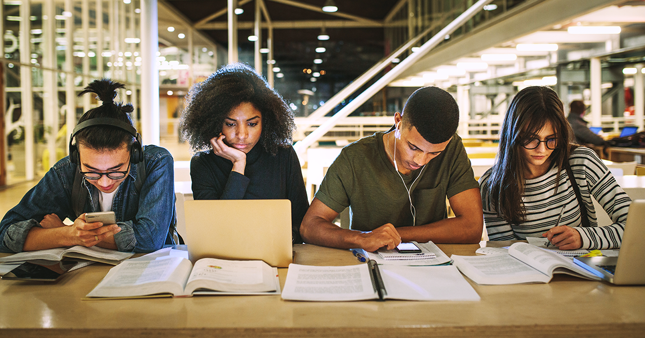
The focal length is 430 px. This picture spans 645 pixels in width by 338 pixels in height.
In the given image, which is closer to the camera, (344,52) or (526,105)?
(526,105)

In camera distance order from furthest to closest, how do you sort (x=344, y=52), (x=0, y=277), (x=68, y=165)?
(x=344, y=52) > (x=68, y=165) > (x=0, y=277)

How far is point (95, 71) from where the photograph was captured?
934 centimetres

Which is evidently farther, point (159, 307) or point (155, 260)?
point (155, 260)

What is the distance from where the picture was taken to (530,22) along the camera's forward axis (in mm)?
5973

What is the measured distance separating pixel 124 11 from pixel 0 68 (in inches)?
190

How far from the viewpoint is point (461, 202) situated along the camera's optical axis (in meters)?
1.72

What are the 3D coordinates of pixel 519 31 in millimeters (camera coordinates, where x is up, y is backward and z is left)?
(1998, -6305, -2852)

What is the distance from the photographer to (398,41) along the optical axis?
1498 centimetres

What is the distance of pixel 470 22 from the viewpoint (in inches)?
363

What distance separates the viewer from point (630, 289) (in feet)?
3.64

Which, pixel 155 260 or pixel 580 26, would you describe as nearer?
pixel 155 260

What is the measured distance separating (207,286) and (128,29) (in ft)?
38.7

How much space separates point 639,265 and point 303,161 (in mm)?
3099

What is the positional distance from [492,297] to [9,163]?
8.14m

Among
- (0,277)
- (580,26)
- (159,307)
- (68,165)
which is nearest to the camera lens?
(159,307)

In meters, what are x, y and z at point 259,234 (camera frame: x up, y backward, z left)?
(-0.19, -1.28, 0.18)

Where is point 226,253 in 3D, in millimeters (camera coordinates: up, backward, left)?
(-253, -1302, 286)

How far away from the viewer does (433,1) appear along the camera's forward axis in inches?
461

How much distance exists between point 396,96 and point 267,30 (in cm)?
552

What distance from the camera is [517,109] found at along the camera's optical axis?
5.76 feet

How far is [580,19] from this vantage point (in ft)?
17.3

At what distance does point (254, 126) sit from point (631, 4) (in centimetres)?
483
